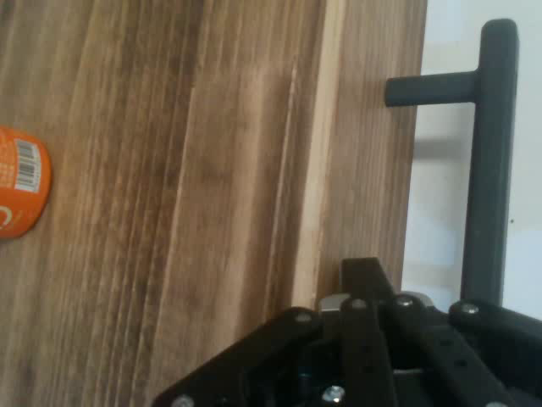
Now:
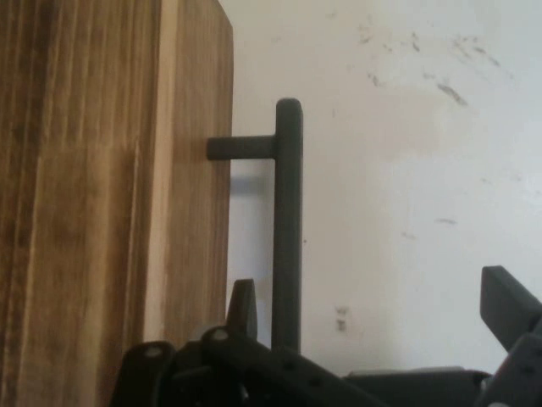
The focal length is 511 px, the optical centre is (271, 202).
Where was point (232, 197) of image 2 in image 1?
[416, 161]
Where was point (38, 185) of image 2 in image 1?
[189, 120]
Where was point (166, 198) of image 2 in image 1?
[327, 137]
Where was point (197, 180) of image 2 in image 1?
[370, 126]
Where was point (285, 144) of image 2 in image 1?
[492, 78]
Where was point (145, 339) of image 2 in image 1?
[292, 305]
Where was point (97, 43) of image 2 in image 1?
out of view
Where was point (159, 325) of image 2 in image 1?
[311, 293]
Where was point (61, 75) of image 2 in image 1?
out of view
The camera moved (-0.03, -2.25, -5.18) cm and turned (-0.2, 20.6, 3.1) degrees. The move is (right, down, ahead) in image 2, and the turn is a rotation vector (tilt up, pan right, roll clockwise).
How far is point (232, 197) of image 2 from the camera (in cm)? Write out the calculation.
Same point in image 1: (416, 161)
Lens distortion: small
Without the rotation = (416, 161) rotated by (0.2, -20.6, -3.1) degrees = (226, 158)
Parallax in y = 158 − 197 = -39 px
Pixels from centre = 158 − 202 = -44 px
Depth = (focal length × move down − pixels from centre × move ahead) ÷ parallax = (511 × (-2.25) − (-44) × (-5.18)) ÷ (-39) = (-1149.75 − 227.92) ÷ (-39) = -1377.67 ÷ (-39) = 35.3 cm
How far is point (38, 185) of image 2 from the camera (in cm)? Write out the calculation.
Same point in image 1: (189, 120)
Lens distortion: small
Without the rotation = (189, 120) rotated by (0.2, -20.6, -3.1) degrees = (-26, 117)
Parallax in y = 117 − 185 = -68 px
Pixels from centre = 117 − 202 = -85 px
Depth = (focal length × move down − pixels from centre × move ahead) ÷ parallax = (511 × (-2.25) − (-85) × (-5.18)) ÷ (-68) = (-1149.75 − 440.3) ÷ (-68) = -1590.05 ÷ (-68) = 23.4 cm
